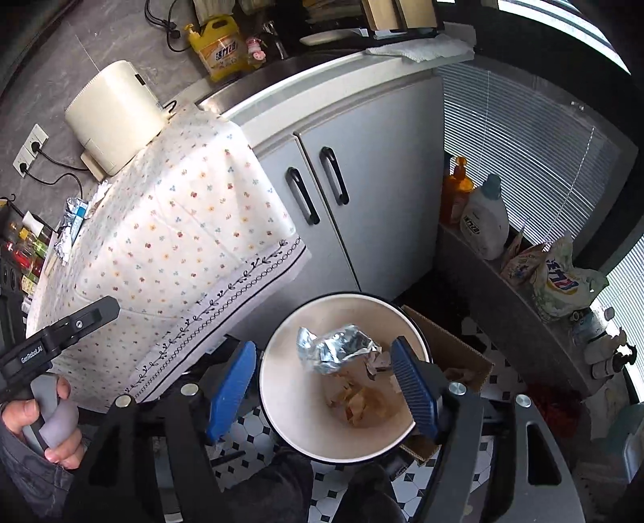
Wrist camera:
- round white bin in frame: 1
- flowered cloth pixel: column 181, row 225
